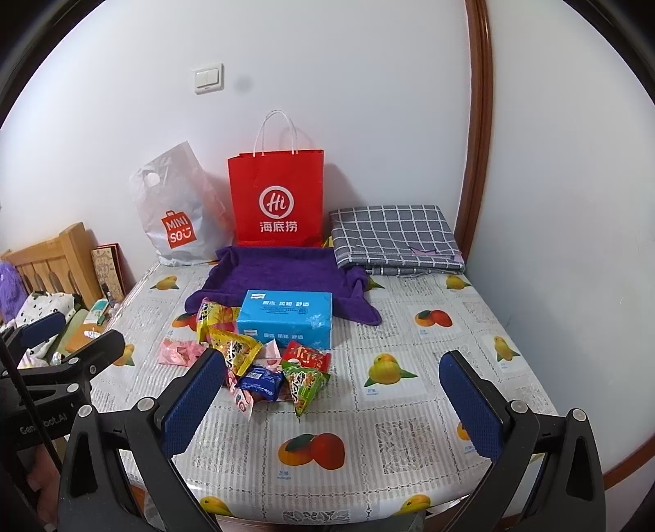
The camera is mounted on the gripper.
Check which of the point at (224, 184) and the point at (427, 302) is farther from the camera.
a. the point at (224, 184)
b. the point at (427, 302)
a. the point at (224, 184)

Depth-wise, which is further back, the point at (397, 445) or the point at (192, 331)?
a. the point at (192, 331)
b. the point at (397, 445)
a. the point at (192, 331)

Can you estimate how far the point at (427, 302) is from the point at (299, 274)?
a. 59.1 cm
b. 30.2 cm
b. 30.2 cm

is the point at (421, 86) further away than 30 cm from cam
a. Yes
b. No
a. Yes

